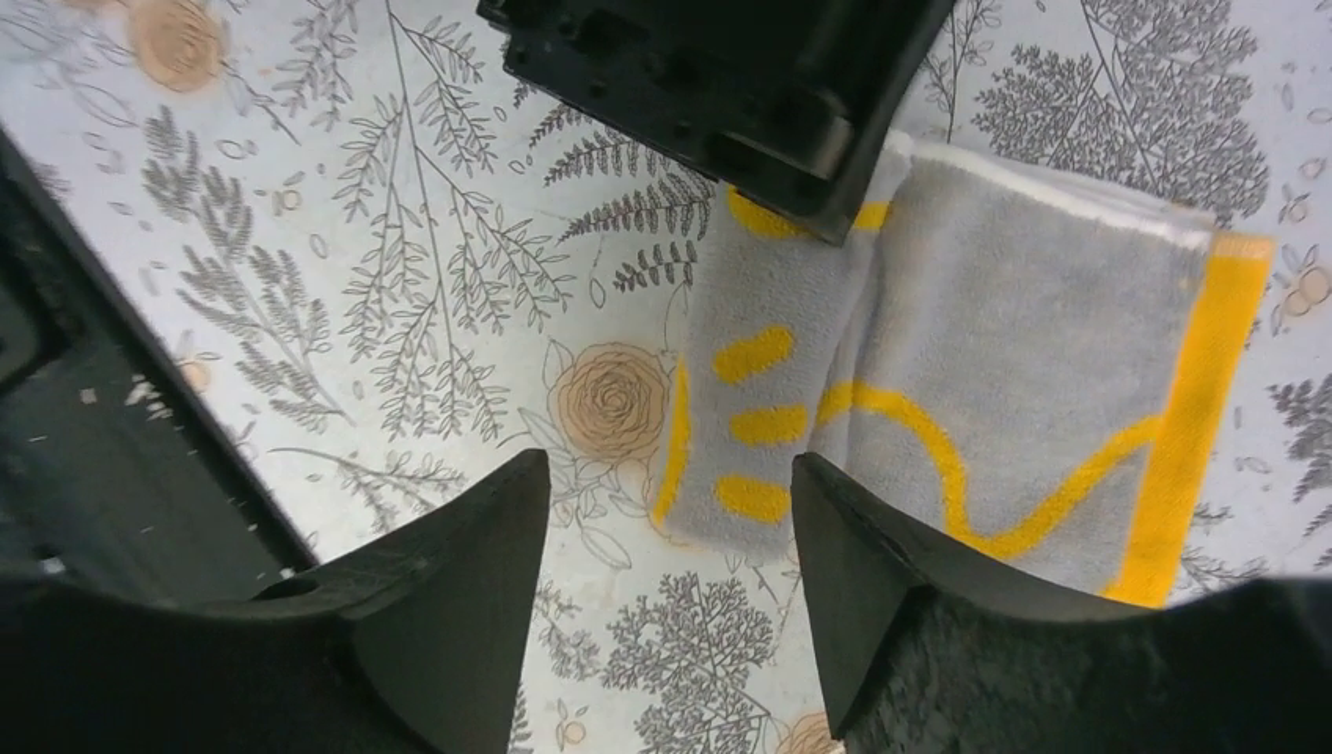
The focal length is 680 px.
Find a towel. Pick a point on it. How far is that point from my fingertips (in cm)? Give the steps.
Where the fingertips would meet: pixel (668, 464), depth ≈ 14.9 cm
Towel: pixel (991, 352), depth ≈ 21.0 cm
Forward = object depth - fingertip depth = 21.0 - 14.9 = 6.1 cm
Right of the fingertips ≈ 10.0 cm
Down from the fingertips ≈ -2.7 cm
Total distance = √(forward² + right² + down²) = √(6.1² + 10.0² + (-2.7)²) = 12.0 cm
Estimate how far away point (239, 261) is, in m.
0.217
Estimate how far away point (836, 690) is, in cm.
10.7
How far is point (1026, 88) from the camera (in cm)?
21.0
